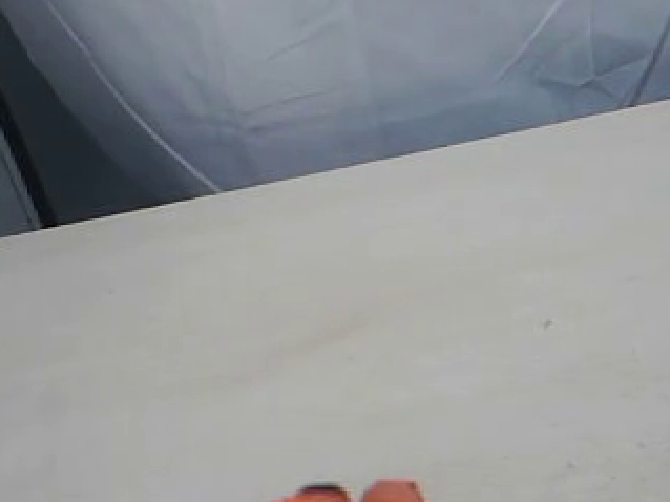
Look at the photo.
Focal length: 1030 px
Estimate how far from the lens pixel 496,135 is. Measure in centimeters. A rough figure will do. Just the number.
76
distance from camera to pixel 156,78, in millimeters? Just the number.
788
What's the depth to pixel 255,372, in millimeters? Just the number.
518
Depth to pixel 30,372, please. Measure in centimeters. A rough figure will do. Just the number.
57
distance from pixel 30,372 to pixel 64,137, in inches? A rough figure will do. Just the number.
13
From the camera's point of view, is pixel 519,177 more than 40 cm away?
Yes
